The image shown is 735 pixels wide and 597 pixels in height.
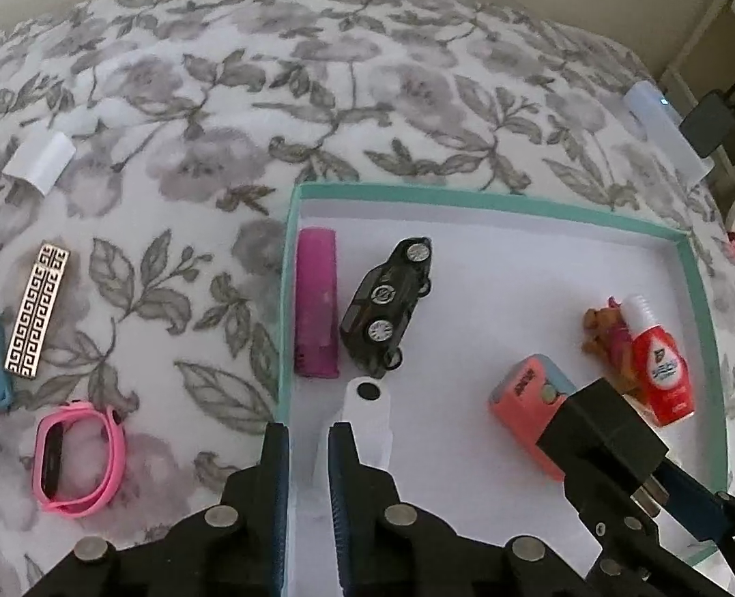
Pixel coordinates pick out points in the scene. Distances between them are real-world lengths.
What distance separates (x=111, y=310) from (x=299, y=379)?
115mm

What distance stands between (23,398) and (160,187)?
0.517ft

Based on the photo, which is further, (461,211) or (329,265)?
(461,211)

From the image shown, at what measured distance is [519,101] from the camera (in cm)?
31.2

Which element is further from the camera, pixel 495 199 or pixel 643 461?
pixel 495 199

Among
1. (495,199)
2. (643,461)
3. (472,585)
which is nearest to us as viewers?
(472,585)

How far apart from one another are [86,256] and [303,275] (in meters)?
0.14

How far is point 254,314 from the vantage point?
0.22m

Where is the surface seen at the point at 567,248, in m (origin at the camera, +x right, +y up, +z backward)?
(0.136, 0.035, -0.261)

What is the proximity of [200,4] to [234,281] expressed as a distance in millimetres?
317

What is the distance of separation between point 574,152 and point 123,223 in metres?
0.34

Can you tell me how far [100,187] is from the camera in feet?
0.76

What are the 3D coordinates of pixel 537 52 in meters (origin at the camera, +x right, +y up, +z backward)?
(0.185, 0.254, -0.355)

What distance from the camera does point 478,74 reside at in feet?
1.04

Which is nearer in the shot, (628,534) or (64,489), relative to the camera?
(628,534)

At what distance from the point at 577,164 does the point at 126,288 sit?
1.104 feet

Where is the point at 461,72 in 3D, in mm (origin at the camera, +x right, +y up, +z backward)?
(86, 192, -316)

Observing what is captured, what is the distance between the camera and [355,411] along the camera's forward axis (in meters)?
0.16

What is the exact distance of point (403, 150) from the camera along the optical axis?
0.888 ft

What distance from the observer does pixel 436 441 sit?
204 millimetres

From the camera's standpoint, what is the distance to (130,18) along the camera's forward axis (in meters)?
0.31

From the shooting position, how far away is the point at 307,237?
22.4 centimetres

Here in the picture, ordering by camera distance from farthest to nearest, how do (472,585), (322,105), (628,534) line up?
(322,105), (628,534), (472,585)
